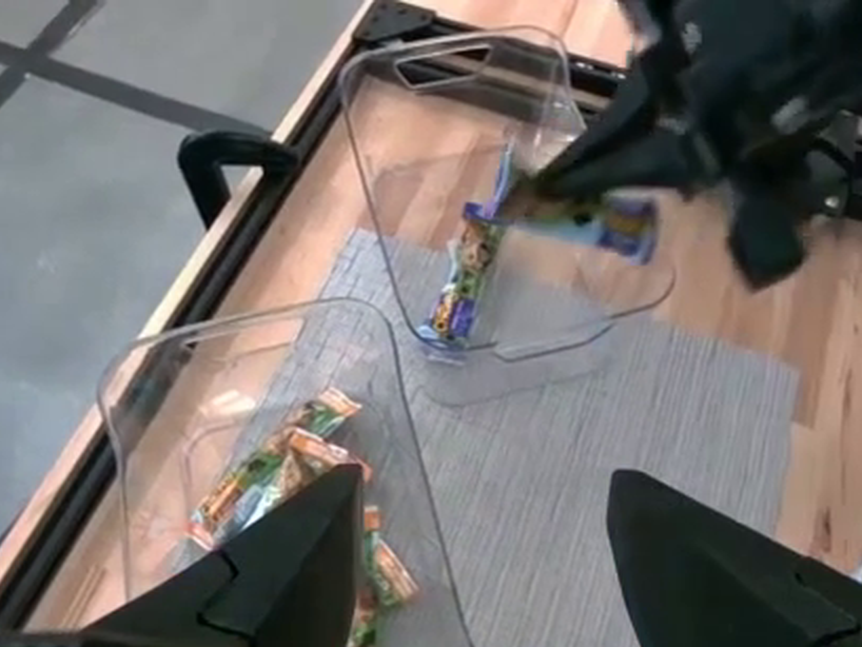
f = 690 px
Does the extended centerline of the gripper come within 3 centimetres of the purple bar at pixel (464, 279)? no
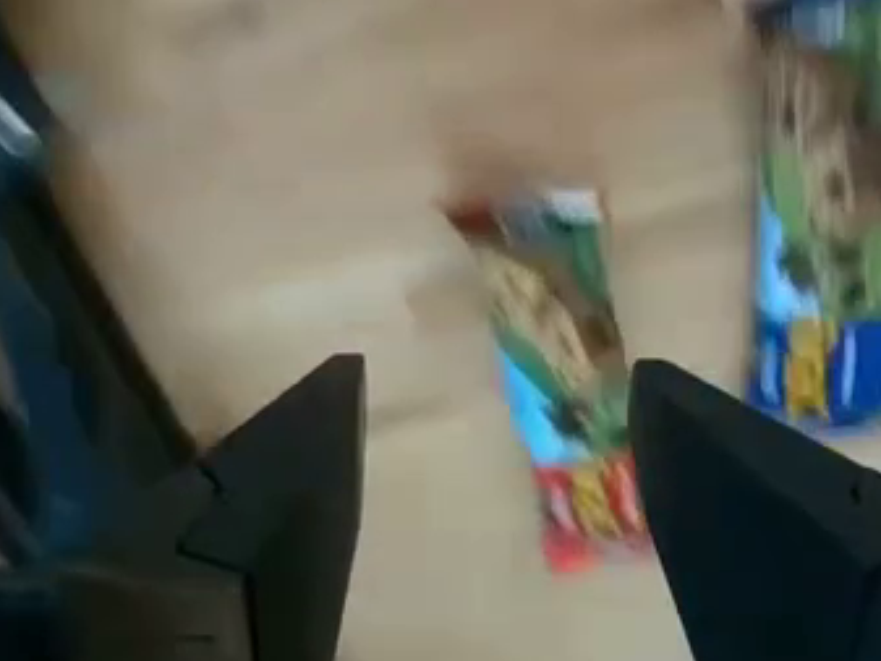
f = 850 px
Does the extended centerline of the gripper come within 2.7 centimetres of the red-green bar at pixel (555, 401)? no
